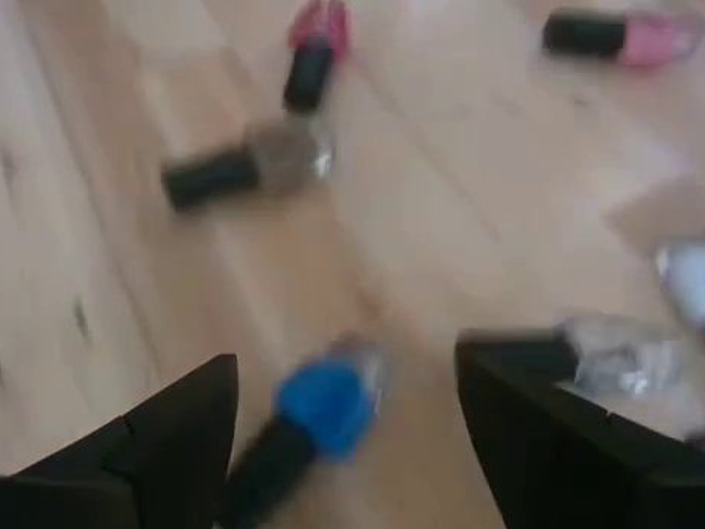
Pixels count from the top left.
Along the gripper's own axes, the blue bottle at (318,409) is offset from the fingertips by 8mm left, 24mm down and 17mm forward.
